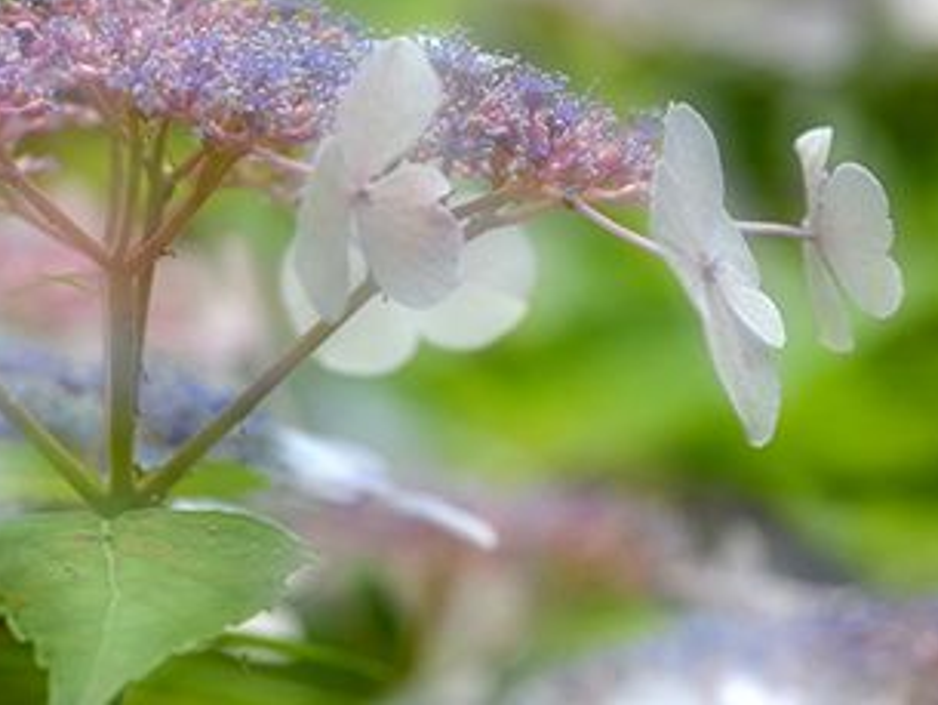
Q: the branching stem at [247, 398], width
A: about 2 millimetres
